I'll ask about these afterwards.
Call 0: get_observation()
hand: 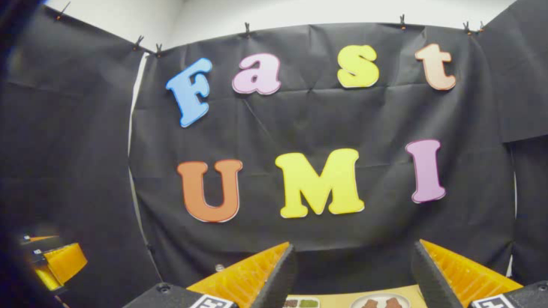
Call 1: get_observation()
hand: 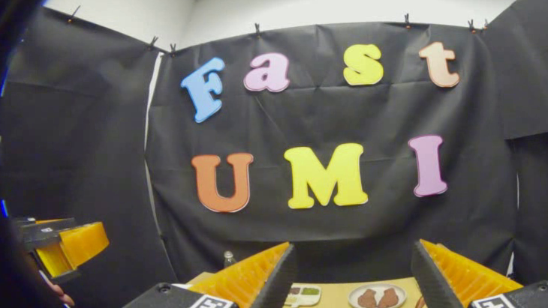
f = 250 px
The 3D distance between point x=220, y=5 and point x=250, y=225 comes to 1.915 metres.
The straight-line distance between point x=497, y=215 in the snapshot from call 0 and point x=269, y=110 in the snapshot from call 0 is 1.182 metres.
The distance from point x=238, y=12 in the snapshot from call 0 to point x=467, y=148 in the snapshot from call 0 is 1.799 metres.
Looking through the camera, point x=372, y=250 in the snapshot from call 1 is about 0.918 metres away.
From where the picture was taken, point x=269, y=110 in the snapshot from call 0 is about 1.053 metres away.
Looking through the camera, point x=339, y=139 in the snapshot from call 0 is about 0.984 metres away.
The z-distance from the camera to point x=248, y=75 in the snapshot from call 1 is 1.166 metres.
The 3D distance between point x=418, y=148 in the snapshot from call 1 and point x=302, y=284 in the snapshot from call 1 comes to 0.829 metres.
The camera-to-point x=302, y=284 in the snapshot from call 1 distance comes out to 0.849 metres.
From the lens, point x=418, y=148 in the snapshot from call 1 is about 0.904 metres away.
